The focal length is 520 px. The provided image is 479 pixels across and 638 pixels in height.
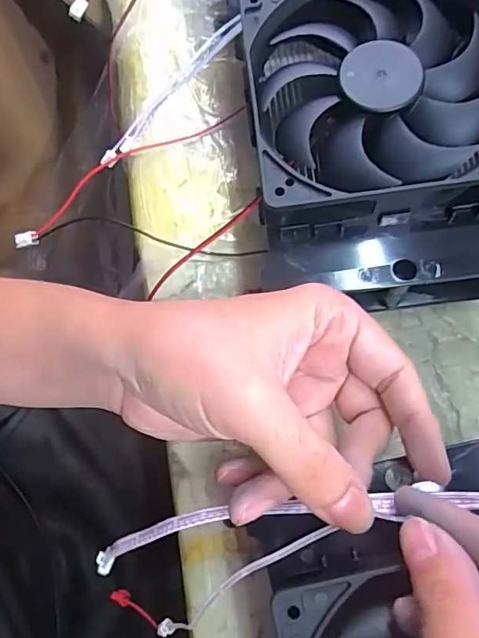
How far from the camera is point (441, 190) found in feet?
0.749

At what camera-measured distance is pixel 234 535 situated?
25.9 cm

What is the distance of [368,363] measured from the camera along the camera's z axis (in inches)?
8.04

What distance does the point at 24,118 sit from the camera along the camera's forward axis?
565mm

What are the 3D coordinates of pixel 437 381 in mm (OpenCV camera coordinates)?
(109, 35, 288)

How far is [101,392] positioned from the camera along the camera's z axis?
22.2cm

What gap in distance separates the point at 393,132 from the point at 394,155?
1.0cm

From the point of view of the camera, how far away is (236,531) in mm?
259

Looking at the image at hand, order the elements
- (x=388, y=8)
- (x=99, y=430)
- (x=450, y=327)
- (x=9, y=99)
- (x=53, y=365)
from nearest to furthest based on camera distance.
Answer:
1. (x=53, y=365)
2. (x=388, y=8)
3. (x=450, y=327)
4. (x=99, y=430)
5. (x=9, y=99)

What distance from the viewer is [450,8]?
0.837ft

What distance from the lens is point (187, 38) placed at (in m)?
0.355

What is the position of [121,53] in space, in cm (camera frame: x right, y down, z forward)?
(-7.9, -17.7, 35.6)

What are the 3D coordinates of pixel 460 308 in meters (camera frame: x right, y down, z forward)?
(0.126, -0.005, 0.299)

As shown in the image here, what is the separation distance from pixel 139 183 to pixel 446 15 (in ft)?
0.610

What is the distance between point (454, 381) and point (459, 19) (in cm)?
18.1

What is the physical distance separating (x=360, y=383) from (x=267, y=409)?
0.061 meters

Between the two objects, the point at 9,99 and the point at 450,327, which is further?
the point at 9,99

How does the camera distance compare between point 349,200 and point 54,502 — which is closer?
point 349,200

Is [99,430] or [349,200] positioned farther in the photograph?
[99,430]

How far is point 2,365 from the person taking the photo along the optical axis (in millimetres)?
242

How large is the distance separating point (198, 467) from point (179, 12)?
11.77 inches

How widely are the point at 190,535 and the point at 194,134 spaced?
23.5cm

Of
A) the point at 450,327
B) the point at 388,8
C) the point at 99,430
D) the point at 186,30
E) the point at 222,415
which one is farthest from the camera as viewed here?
the point at 99,430
